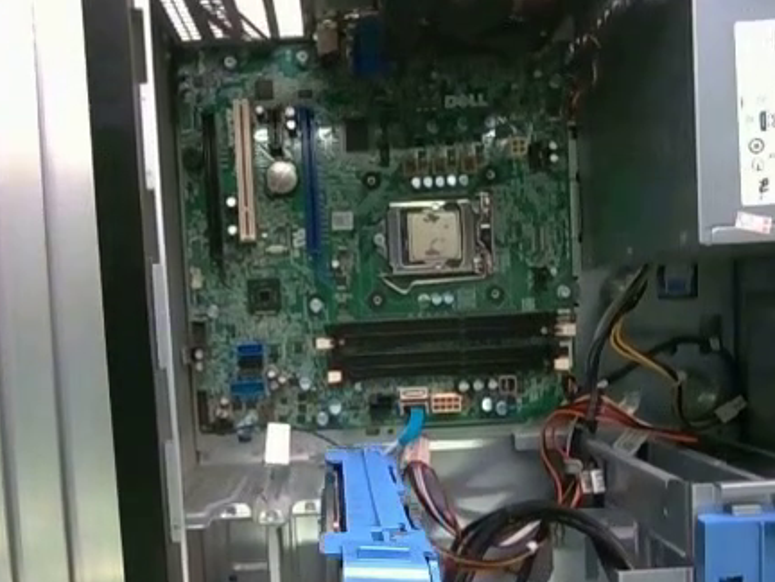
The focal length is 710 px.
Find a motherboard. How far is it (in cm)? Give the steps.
Pixel: (379, 214)
Endpoints: (370, 61), (385, 426)
Span in the image = √((385 - 370)² + (426 - 61)²) = 365 px
Real span ≈ 22.8 cm
Distance = focal length × real span / span in the image = 710 × 22.8 / 365 = 44.4 cm
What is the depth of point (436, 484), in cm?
45.4
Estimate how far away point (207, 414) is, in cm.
45.6
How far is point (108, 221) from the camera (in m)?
0.295
